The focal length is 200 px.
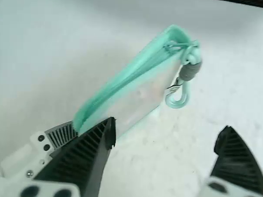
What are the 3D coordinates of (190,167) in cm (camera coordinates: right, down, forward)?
(9.5, 11.0, 31.4)

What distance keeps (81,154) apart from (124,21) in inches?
15.73

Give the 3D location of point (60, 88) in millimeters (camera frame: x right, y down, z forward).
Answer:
(-145, -20, 406)

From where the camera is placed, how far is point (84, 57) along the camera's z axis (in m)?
0.43

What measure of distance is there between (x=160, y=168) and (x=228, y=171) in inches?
9.85

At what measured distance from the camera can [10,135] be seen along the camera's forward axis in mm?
388

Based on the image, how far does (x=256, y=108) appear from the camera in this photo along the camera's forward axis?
331 mm

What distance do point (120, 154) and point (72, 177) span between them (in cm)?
26.3

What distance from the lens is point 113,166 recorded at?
0.33m

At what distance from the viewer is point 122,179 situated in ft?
1.06

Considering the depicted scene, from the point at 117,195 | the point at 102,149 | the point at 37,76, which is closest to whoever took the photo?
the point at 102,149

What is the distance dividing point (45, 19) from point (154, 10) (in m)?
0.26

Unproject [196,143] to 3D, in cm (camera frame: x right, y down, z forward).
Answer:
(10.9, 7.4, 32.7)

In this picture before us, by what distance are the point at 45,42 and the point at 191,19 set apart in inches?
12.98

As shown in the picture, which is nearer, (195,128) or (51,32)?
(195,128)

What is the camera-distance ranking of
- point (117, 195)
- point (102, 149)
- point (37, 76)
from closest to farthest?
point (102, 149)
point (117, 195)
point (37, 76)

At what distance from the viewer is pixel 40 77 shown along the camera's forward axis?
0.43m

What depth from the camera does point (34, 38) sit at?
1.540 feet

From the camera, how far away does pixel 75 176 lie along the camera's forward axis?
85mm

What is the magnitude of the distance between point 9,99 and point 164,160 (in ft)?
1.12

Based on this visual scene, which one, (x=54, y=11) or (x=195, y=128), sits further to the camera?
(x=54, y=11)

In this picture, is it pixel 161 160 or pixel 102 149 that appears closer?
pixel 102 149

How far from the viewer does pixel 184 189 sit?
30.4 cm
